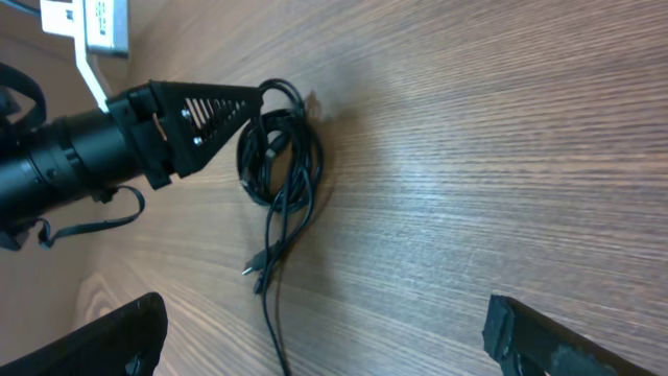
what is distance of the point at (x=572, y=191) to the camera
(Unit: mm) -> 150 millimeters
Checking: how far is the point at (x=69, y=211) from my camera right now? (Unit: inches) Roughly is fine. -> 29 inches
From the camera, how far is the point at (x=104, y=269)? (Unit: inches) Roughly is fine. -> 25 inches
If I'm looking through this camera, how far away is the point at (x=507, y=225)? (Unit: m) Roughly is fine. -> 0.17 meters
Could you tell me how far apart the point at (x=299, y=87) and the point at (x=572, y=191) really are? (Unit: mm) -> 231 millimeters
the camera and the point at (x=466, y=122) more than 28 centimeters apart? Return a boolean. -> false
